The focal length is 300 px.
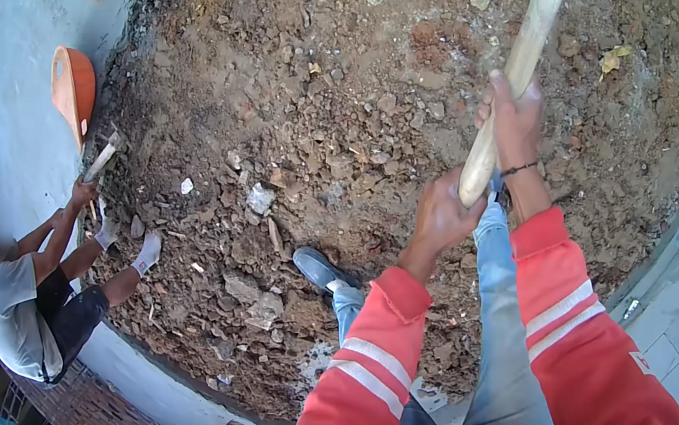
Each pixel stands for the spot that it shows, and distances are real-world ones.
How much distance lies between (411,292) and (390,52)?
69.9 centimetres

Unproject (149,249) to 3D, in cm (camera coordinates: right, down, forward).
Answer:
(-84.9, 17.1, 112.6)

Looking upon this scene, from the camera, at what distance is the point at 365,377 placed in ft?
0.94

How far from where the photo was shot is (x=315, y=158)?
886 millimetres

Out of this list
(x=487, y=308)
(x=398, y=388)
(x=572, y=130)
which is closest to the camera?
(x=398, y=388)

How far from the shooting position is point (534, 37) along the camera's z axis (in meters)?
0.25

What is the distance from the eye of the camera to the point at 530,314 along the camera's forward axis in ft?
0.94

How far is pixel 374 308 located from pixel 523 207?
214mm

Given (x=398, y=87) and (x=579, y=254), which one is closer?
(x=579, y=254)

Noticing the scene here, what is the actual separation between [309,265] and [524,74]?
0.91 metres

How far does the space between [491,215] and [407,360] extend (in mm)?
551

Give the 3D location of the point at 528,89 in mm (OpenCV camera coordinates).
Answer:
(223, -146, 283)

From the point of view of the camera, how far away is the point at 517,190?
297 millimetres

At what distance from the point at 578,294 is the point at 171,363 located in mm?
2466

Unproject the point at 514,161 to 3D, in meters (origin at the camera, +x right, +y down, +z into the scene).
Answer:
(0.195, -0.056, 0.289)

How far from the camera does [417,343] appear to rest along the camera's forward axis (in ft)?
1.09

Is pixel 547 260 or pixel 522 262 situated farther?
pixel 522 262

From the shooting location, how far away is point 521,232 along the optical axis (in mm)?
298

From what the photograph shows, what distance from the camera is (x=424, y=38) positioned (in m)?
0.73

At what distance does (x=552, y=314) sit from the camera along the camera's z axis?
0.25m

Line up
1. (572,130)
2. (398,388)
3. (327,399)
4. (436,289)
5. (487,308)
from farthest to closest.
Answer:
1. (436,289)
2. (572,130)
3. (487,308)
4. (398,388)
5. (327,399)

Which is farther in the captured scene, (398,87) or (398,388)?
(398,87)

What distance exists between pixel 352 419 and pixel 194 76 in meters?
1.04
